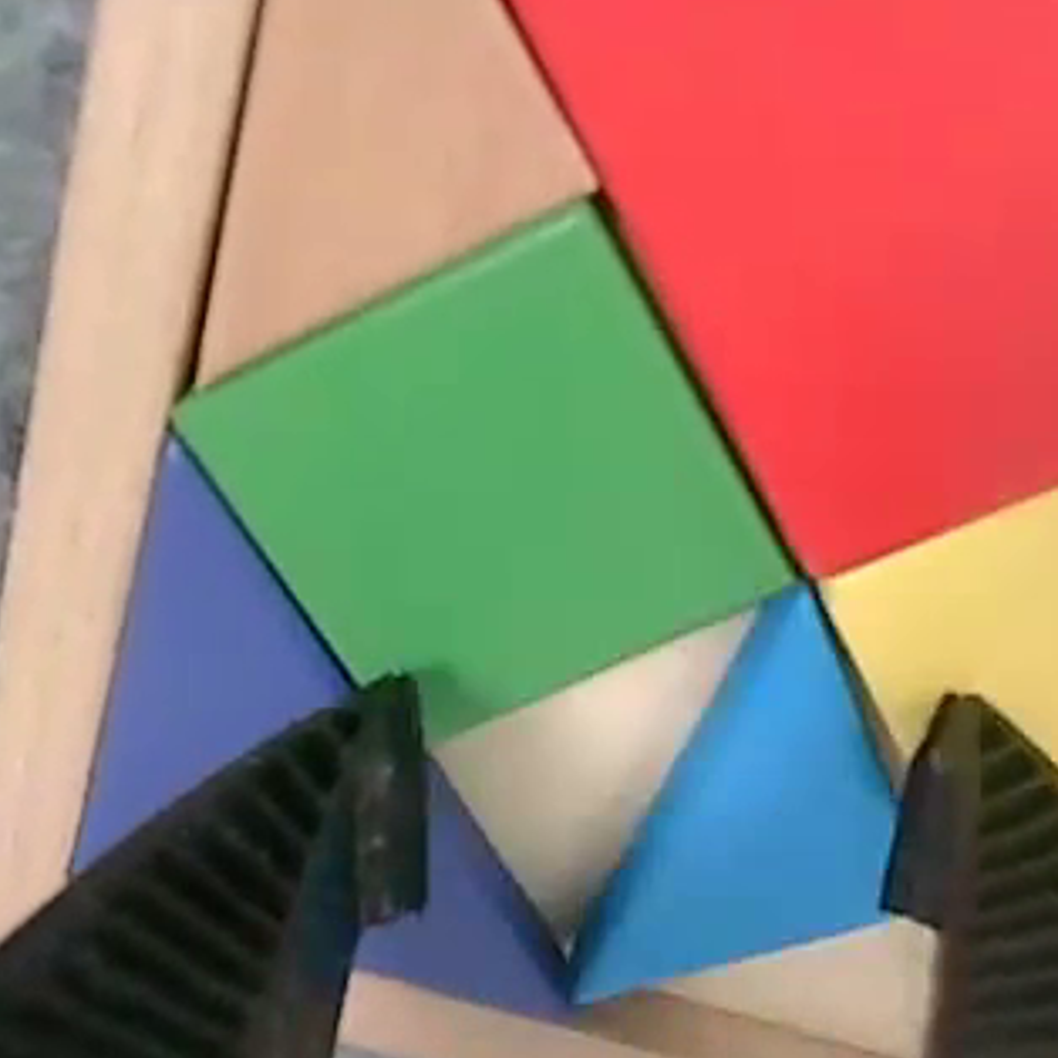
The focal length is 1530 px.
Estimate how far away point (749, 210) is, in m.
0.113
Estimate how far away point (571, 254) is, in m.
0.114
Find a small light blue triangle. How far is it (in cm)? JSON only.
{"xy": [766, 813], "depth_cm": 13.8}
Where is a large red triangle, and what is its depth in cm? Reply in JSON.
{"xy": [951, 122], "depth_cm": 11.0}
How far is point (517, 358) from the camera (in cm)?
11.9
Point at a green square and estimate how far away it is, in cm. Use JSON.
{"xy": [480, 476], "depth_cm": 12.4}
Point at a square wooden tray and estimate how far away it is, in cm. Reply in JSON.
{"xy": [109, 355], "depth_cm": 12.5}
